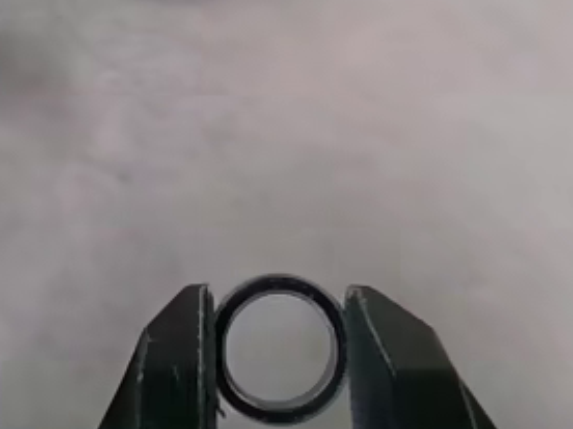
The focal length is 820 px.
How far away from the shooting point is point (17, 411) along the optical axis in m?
0.179

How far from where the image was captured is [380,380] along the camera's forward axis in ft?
0.283

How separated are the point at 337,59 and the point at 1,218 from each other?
0.094 m

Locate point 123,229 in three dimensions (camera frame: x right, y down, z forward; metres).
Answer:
(-0.039, 0.003, 0.193)

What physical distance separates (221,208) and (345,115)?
0.041 meters

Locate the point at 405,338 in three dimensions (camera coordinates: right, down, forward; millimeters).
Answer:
(13, 13, 90)

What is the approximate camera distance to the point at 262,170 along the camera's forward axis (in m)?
0.205

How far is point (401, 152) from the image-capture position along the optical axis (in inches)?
8.42

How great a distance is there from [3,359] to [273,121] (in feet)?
0.285

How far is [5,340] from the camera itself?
182mm

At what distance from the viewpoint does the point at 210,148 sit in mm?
203

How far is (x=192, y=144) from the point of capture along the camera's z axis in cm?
20.2

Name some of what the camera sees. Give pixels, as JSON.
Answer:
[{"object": "small black ring", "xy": [277, 347]}]

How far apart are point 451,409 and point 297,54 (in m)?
0.145

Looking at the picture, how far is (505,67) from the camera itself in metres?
0.224
